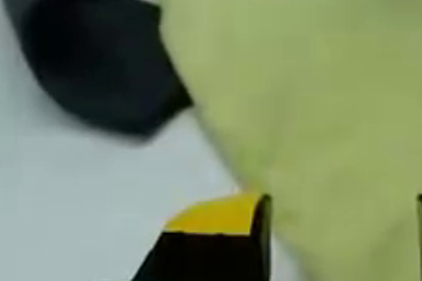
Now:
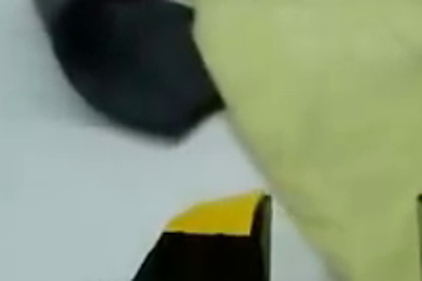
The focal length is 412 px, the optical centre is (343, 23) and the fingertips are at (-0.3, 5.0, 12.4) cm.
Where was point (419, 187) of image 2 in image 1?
[398, 182]
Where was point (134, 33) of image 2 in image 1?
[103, 33]
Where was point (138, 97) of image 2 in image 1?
[107, 97]
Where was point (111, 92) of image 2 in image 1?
[80, 92]
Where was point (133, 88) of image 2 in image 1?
[102, 88]
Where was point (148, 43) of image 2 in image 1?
[116, 43]
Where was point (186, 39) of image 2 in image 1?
[154, 37]
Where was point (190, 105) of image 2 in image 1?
[159, 103]
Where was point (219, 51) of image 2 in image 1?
[187, 48]
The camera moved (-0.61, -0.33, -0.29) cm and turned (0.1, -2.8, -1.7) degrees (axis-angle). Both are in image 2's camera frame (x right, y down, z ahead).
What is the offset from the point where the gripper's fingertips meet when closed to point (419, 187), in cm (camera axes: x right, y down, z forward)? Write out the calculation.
Match in image 1: (398, 182)
Lens distortion: too large to triangulate
Estimated depth ≈ 19.3 cm
Right of the camera ≈ 3.8 cm
Down from the camera ≈ 8.2 cm
Offset = (right, down, depth) - fingertips = (3.8, 8.2, 19.3) - (-0.3, 5.0, 12.4) = (4.1, 3.2, 6.9) cm
Between the fingers? no
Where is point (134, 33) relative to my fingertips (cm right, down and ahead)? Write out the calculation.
Match in image 1: (103, 33)
Lens distortion: too large to triangulate
Estimated depth ≈ 21.0 cm
Right of the camera ≈ -11.7 cm
Down from the camera ≈ 0.6 cm
Offset = (right, down, depth) - fingertips = (-11.7, 0.6, 21.0) - (-0.3, 5.0, 12.4) = (-11.4, -4.4, 8.6) cm
Between the fingers? no
